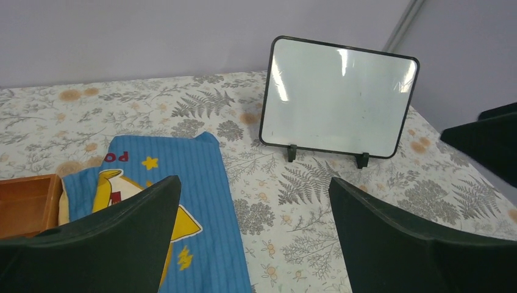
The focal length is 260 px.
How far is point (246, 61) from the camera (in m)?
0.711
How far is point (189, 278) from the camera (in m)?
0.363
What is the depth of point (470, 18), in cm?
65.6
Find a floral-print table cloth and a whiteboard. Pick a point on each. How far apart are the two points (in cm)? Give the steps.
Floral-print table cloth: pixel (61, 120), depth: about 51.1 cm
Whiteboard: pixel (339, 86), depth: about 51.3 cm
Difference across the image: about 55.1 cm
Depth difference = 51.3 - 51.1 = 0.2 cm
Straight-line distance = sqrt(difference across the image^2 + depth difference^2) = sqrt(55.1^2 + 0.2^2) = 55.1 cm
